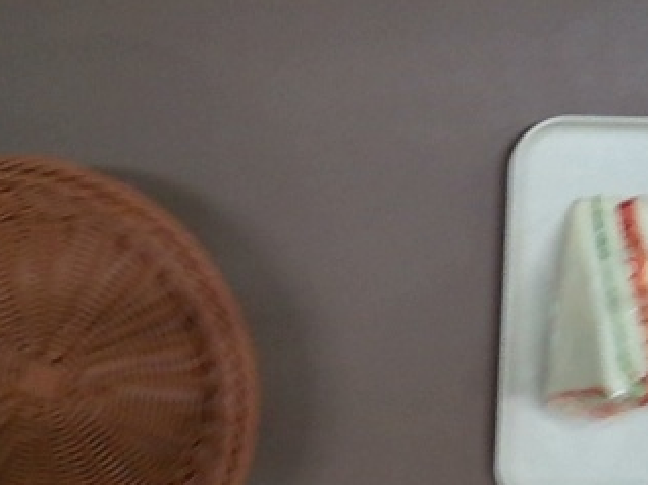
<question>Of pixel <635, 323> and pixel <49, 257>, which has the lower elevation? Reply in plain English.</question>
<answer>The one that's lower is pixel <49, 257>.</answer>
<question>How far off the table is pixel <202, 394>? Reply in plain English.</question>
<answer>Relative to the table, the height of pixel <202, 394> is 0.6 in.</answer>
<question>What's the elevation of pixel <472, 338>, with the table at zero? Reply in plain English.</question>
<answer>Measured up from the table, pixel <472, 338> is at 0.0 in.</answer>
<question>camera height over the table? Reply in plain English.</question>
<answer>The lens's height over the table is 20.8 in.</answer>
